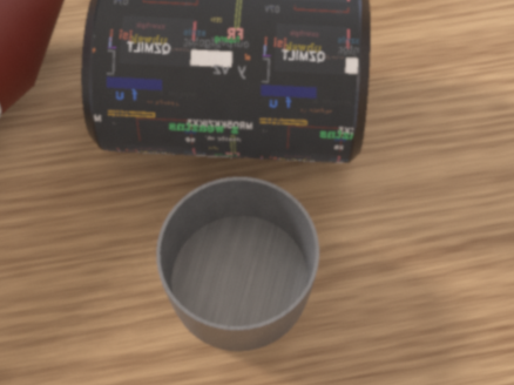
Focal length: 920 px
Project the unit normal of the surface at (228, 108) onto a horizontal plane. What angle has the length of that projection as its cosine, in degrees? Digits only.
33
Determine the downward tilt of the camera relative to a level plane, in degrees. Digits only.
64
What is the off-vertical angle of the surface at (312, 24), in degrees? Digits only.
86
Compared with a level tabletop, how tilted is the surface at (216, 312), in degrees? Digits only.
0
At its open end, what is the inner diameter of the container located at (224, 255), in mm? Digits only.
58
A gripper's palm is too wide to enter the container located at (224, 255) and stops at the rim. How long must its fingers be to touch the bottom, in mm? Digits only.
30
